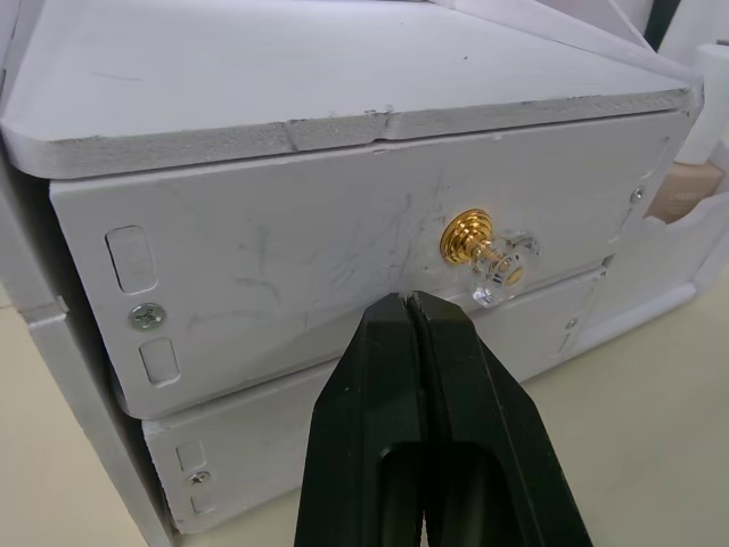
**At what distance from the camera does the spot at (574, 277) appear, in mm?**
144

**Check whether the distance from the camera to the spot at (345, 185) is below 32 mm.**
no

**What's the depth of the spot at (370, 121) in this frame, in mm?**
72

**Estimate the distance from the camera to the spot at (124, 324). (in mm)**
74

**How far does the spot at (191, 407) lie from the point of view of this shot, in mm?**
94

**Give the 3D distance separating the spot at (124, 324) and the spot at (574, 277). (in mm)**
129

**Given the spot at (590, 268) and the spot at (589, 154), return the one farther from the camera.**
spot at (590, 268)

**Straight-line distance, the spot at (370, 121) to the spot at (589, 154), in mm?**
65

